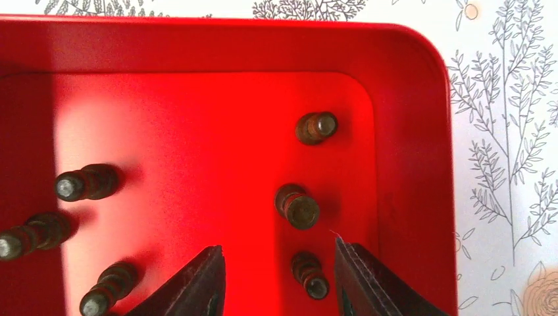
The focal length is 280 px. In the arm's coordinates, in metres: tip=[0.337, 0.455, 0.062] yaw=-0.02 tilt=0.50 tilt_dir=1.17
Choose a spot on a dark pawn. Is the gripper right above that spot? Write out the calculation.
Dark pawn: pixel (89, 184)
Going straight down, the gripper lands at: (268, 230)
Offset right in the picture ≈ -0.074 m
Offset up in the picture ≈ 0.026 m
Picture right, in the arm's axes = (cos(yaw), sin(yaw)) = (cos(-0.02), sin(-0.02)) = (1.000, -0.020)
Picture up, in the arm's axes = (-sin(yaw), cos(yaw)) = (0.020, 1.000)
Move = offset right × picture right + offset up × picture up = -0.074 × (1.000, -0.020) + 0.026 × (0.020, 1.000) = (-0.073, 0.027) m
New position = tip + move = (0.337, 0.455) + (-0.073, 0.027) = (0.264, 0.482) m
Distance to move = √((-0.073)² + 0.027²) = 0.078 m
Lined up (within 0.02 m)? 0.078 ≥ 0.02, so no
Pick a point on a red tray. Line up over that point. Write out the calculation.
Red tray: pixel (171, 98)
Going straight down, the gripper lands at: (268, 230)
Offset right in the picture ≈ -0.046 m
Offset up in the picture ≈ 0.064 m
Picture right, in the arm's axes = (cos(yaw), sin(yaw)) = (cos(-0.02), sin(-0.02)) = (1.000, -0.020)
Picture up, in the arm's axes = (-sin(yaw), cos(yaw)) = (0.020, 1.000)
Move = offset right × picture right + offset up × picture up = -0.046 × (1.000, -0.020) + 0.064 × (0.020, 1.000) = (-0.045, 0.065) m
New position = tip + move = (0.337, 0.455) + (-0.045, 0.065) = (0.292, 0.520) m
Distance to move = √((-0.045)² + 0.065²) = 0.079 m
Lined up to begin with (within 0.02 m)? 0.079 ≥ 0.02, so no
